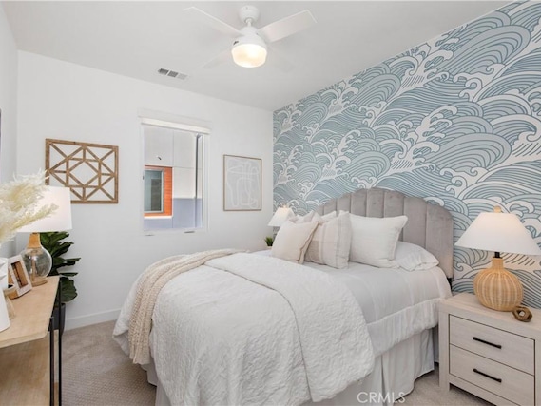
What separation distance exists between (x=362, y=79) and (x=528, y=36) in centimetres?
135

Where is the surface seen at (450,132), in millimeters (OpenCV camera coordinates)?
(1525, -600, 2474)

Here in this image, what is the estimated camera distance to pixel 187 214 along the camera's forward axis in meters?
3.71

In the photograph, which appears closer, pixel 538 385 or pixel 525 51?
pixel 538 385

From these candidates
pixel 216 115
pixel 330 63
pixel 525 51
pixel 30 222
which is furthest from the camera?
pixel 216 115

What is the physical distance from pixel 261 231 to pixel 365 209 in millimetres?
1769

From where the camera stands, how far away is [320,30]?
2374 mm

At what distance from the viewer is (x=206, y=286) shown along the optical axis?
1690 mm

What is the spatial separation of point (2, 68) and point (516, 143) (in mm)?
3846

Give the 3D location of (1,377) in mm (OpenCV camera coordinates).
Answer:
(-1176, 759, 1174)

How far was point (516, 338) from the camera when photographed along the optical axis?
1.71m

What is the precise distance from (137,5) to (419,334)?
3.19 metres

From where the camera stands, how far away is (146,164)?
3362 mm

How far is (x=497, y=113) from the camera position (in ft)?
7.30

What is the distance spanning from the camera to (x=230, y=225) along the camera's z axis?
3977mm

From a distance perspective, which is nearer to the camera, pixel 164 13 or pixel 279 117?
pixel 164 13

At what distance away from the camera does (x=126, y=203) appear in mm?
3133

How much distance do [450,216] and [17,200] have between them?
2.84 m

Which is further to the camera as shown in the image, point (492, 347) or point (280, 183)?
point (280, 183)

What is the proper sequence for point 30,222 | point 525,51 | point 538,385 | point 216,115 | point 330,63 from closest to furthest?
point 30,222 → point 538,385 → point 525,51 → point 330,63 → point 216,115

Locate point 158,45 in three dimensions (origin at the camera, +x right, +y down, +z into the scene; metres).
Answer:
(-1.03, -1.45, 2.53)

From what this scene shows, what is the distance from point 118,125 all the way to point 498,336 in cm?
376

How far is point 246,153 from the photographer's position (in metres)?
4.14
